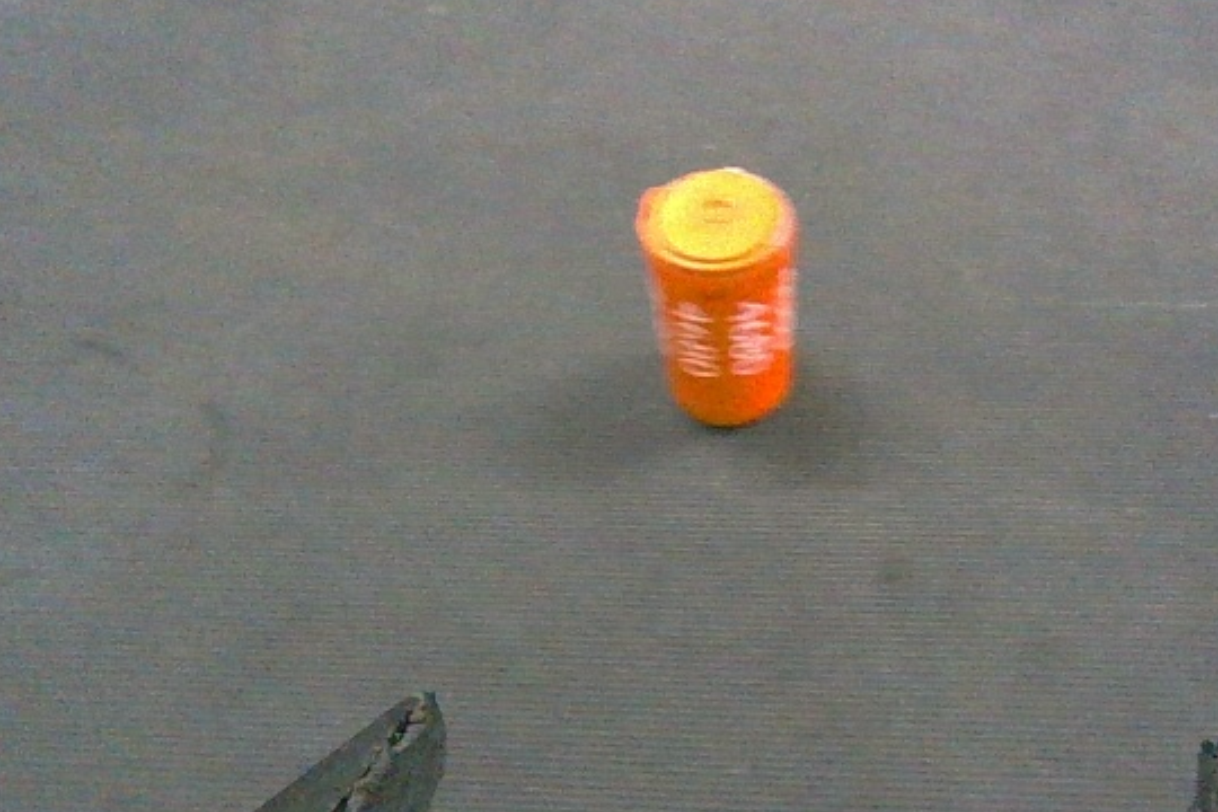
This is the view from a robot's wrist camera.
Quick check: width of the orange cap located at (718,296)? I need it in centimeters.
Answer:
approx. 4.3 cm
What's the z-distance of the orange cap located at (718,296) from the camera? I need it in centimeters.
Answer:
approx. 25.5 cm
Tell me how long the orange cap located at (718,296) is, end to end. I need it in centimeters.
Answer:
approx. 8.4 cm
